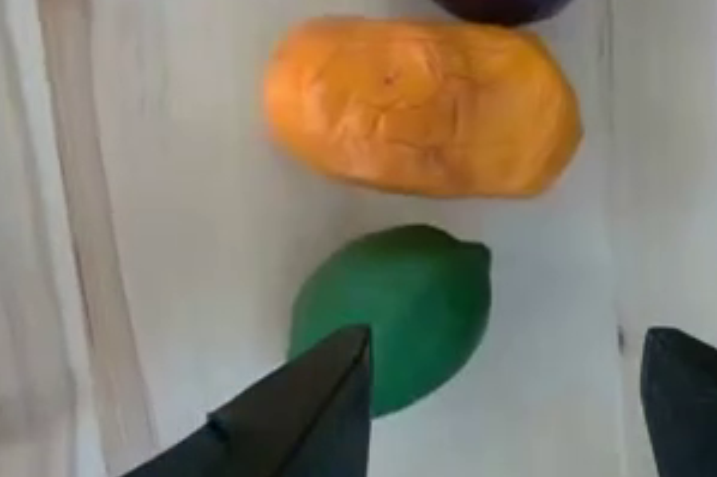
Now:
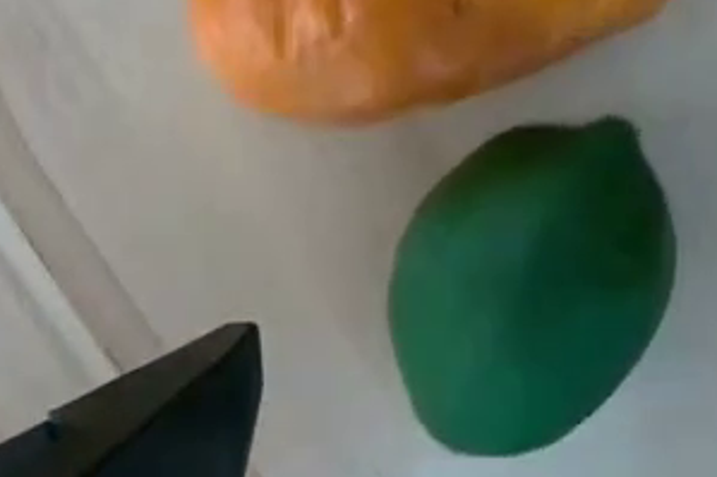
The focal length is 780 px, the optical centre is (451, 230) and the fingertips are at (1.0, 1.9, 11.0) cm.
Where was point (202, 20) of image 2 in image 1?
[285, 85]
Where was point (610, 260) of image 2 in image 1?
[452, 322]
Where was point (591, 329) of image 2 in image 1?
[426, 356]
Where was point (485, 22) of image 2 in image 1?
[446, 167]
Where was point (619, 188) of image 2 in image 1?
[471, 286]
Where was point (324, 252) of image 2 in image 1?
[261, 243]
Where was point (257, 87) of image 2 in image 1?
[297, 138]
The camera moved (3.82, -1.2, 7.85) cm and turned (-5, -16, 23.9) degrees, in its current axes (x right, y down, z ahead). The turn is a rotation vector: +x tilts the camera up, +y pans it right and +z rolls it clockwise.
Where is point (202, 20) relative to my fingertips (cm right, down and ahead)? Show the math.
Match in image 1: (285, 85)
Lens distortion: small
Corrected for the turn = (285, 85) rotated by (5, 16, -23.9) degrees = (441, 55)
Parallax in x = 441 - 202 = 239 px
Pixels from centre = 441 - 451 = -10 px
Depth = (focal length × move right - pixels from centre × move ahead) / parallax = (780 × 3.82 - (-10) × 7.85) / 239 = (2979.6 - (-78.5)) / 239 = 3058.1 / 239 = 12.8 cm
Right of the camera = (x - centre x) × depth / focal length = (202 - 451) × 12.8 / 780 = -4.1 cm
Down from the camera = (y - centre y) × depth / focal length = (20 - 230) × 12.8 / 780 = -3.4 cm
Offset = (right, down, depth) - fingertips = (-4.1, -3.4, 12.8) - (1.0, 1.9, 11.0) = (-5.1, -5.3, 1.8) cm
Between the fingers? no
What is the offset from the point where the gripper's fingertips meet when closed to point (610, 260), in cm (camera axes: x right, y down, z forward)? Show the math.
Match in image 1: (452, 322)
Lens distortion: small
Corrected for the turn = (452, 322) rotated by (5, 16, -23.9) degrees = (694, 203)
Parallax in x = 694 - 610 = 84 px
Pixels from centre = 694 - 451 = 243 px
Depth = (focal length × move right - pixels from centre × move ahead) / parallax = (780 × 3.82 - 243 × 7.85) / 84 = (2979.6 - 1907.55) / 84 = 1072.05 / 84 = 12.8 cm
Right of the camera = (x - centre x) × depth / focal length = (610 - 451) × 12.8 / 780 = 2.6 cm
Down from the camera = (y - centre y) × depth / focal length = (260 - 230) × 12.8 / 780 = 0.5 cm
Offset = (right, down, depth) - fingertips = (2.6, 0.5, 12.8) - (1.0, 1.9, 11.0) = (1.6, -1.4, 1.8) cm
Between the fingers? no
